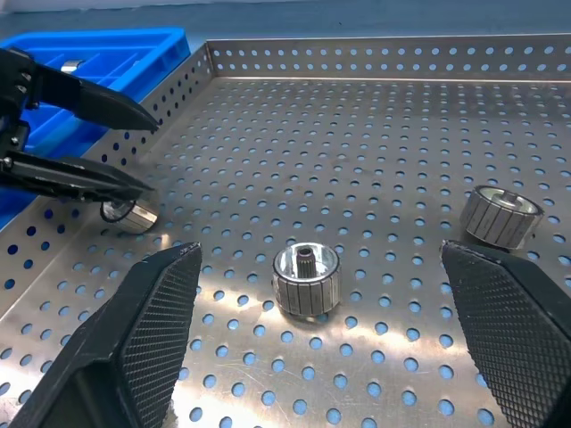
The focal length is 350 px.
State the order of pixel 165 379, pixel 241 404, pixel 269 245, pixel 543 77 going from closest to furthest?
pixel 165 379, pixel 241 404, pixel 269 245, pixel 543 77

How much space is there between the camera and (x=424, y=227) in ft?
0.760

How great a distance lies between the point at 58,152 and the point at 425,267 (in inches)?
10.15

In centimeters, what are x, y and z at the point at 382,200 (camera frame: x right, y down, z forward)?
(7.4, -0.8, 25.4)

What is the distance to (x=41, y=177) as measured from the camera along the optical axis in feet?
0.640

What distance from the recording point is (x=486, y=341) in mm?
79

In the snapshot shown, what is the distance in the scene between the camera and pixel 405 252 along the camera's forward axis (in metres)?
0.219

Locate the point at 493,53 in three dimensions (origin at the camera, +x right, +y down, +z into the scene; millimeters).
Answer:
(209, -154, 340)

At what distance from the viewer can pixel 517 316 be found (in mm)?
69

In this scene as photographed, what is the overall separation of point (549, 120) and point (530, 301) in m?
0.311

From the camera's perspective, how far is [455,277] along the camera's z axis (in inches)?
3.72

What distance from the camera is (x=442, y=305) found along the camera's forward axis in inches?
7.54

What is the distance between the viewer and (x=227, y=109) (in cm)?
37.4

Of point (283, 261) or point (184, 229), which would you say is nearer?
point (283, 261)

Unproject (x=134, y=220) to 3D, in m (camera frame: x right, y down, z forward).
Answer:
(-0.103, 0.007, 0.246)

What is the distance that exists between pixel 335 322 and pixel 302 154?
0.160 meters

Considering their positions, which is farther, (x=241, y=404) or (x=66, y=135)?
(x=66, y=135)

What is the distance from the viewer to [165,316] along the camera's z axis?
0.074 m

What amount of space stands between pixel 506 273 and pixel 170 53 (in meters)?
0.371

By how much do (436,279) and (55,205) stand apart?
256 millimetres

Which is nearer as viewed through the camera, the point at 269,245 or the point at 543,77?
the point at 269,245

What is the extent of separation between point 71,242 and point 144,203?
0.064 meters

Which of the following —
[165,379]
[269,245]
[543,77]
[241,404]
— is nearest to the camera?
[165,379]
